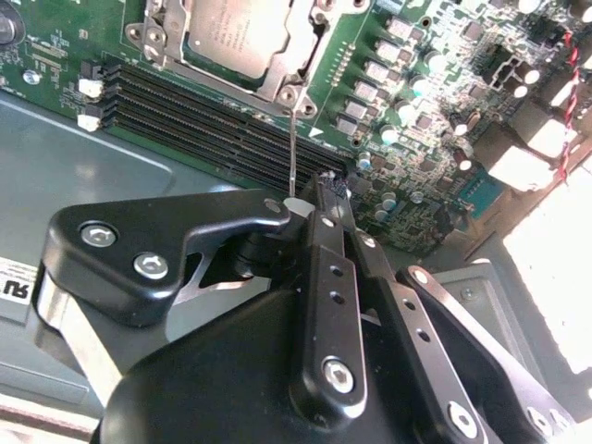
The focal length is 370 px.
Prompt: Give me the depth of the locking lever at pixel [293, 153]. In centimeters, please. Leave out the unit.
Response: 20

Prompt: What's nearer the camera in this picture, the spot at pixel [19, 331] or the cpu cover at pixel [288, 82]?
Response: spot at pixel [19, 331]

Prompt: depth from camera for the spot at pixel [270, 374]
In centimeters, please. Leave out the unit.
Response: 7

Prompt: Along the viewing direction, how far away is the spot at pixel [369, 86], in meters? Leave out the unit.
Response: 0.18

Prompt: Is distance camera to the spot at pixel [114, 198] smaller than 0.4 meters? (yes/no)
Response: yes

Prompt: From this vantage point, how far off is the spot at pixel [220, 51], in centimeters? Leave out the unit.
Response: 17

